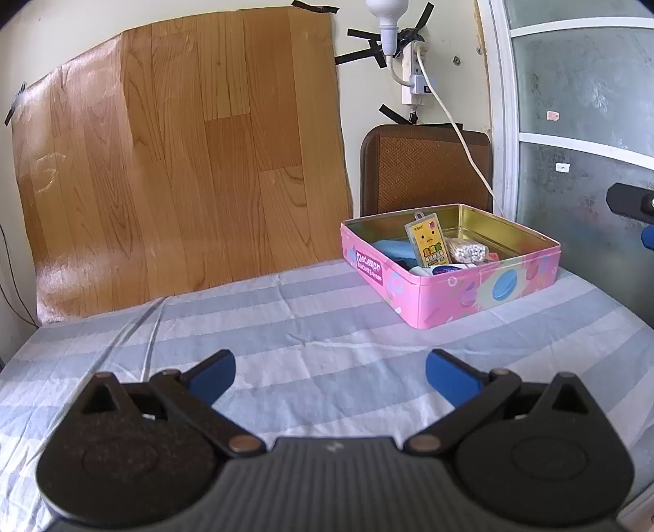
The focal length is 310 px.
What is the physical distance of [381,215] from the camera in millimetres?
586

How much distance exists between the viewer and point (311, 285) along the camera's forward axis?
1.588ft

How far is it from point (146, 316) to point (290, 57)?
0.520m

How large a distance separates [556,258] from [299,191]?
0.467 metres

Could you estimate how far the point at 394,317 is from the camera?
14.84 inches

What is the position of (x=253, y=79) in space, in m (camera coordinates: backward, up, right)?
(-0.446, 0.361, -0.147)

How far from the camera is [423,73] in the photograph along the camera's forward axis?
1.561ft

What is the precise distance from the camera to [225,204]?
52.5 cm

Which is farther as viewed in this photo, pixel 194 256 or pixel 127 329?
pixel 194 256

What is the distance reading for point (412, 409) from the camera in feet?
0.806

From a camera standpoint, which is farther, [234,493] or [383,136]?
[383,136]

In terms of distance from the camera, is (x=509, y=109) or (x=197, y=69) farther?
(x=509, y=109)

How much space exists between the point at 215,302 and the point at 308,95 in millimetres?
404

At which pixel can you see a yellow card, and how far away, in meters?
(428,242), 0.413 meters

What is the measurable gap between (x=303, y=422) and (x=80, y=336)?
42.4 cm

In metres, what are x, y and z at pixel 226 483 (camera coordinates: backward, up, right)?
(-0.044, -0.037, -0.020)

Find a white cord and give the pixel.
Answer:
[459, 135]

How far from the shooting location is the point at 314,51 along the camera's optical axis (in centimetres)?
45.6

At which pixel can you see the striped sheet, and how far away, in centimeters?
(286, 327), 37.8 centimeters

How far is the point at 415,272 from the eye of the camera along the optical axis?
0.379m

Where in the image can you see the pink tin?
[470, 295]
